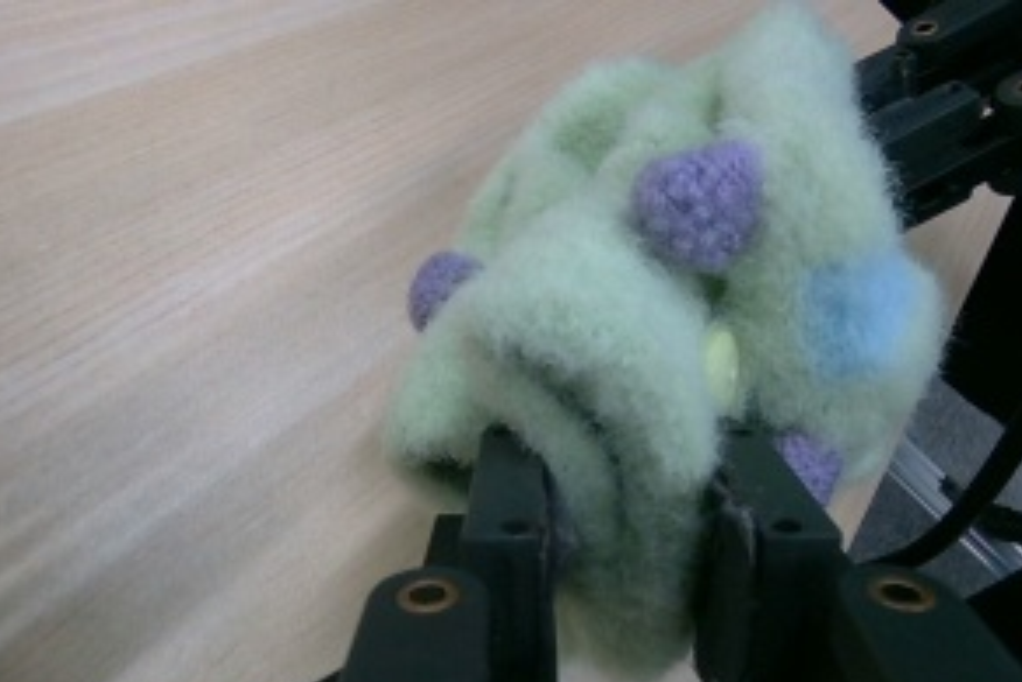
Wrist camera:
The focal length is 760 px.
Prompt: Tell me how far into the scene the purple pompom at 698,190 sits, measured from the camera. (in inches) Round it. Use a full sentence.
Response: In this image, the depth of the purple pompom at 698,190 is roughly 3in.

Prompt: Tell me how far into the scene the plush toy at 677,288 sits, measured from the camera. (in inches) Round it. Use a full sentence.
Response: In this image, the depth of the plush toy at 677,288 is roughly 4in.

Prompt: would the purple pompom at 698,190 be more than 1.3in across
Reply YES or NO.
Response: NO

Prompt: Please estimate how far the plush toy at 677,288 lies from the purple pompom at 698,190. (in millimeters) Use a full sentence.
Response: The purple pompom at 698,190 lies at a distance from the plush toy at 677,288 of about 12mm.

